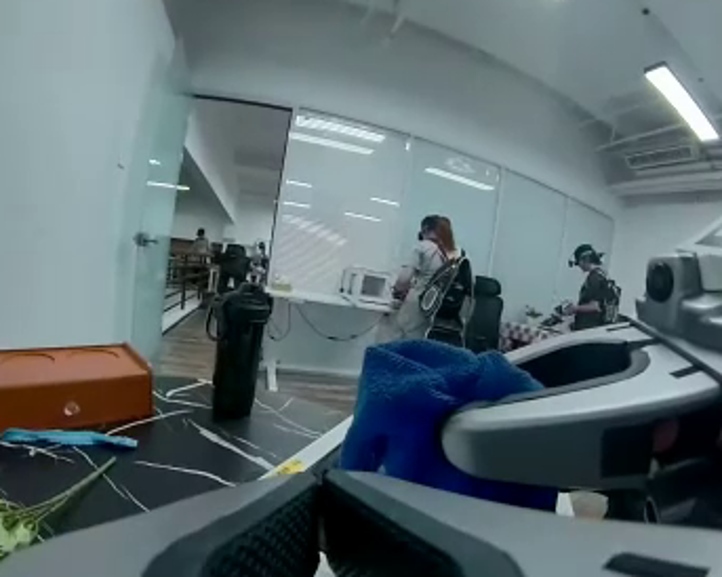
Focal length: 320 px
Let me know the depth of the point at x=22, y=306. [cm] 79.1
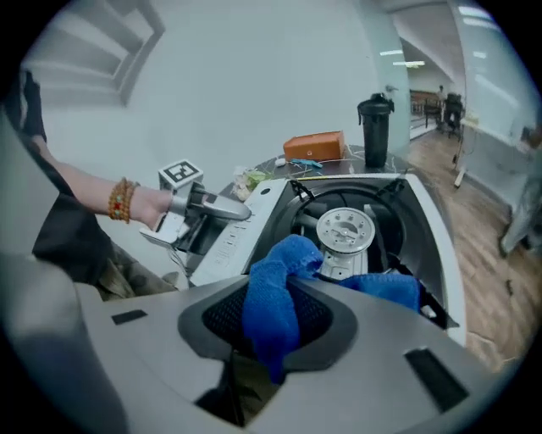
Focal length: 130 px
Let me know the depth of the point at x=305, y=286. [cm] 8.0
